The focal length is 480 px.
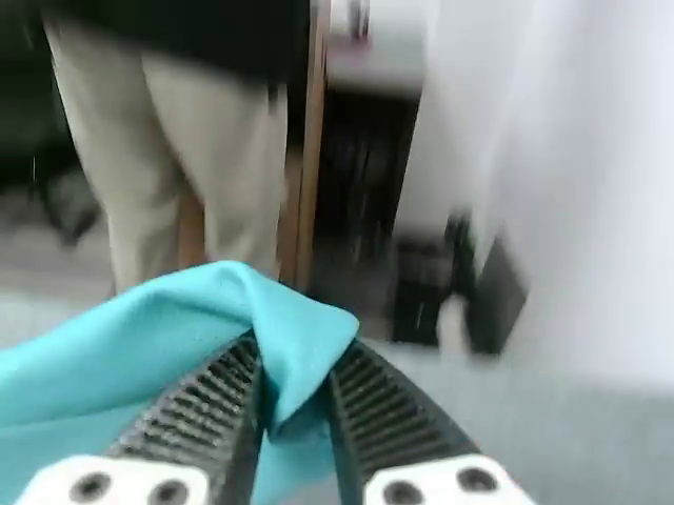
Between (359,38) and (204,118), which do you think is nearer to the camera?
(204,118)

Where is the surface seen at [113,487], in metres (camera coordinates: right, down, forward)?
(-0.033, 0.037, 0.073)

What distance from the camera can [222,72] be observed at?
642mm

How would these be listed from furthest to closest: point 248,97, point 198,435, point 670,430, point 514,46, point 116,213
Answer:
1. point 514,46
2. point 116,213
3. point 248,97
4. point 670,430
5. point 198,435

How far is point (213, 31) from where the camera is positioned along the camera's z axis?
608 mm

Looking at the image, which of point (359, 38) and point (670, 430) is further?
point (359, 38)

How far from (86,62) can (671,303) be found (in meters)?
0.856

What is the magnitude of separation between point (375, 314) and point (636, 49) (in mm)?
897

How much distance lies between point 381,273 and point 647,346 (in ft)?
2.942

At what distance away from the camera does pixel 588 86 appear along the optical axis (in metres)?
0.868

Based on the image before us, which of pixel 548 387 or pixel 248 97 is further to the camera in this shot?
pixel 248 97

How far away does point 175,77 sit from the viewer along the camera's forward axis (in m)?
0.643

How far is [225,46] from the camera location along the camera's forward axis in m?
0.623

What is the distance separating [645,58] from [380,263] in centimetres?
95.9

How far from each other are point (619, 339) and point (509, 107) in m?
0.673

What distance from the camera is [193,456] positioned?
3.25 inches

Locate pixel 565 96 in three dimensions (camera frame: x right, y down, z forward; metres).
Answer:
(0.460, -0.296, 0.945)

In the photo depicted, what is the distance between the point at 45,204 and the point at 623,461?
5.722 feet

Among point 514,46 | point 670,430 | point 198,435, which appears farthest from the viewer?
point 514,46

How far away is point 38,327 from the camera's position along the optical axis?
535mm

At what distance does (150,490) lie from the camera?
73 mm

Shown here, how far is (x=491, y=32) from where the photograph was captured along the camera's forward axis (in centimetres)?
118.0

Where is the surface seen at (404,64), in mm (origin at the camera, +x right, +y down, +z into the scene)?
(184, -453, 1192)
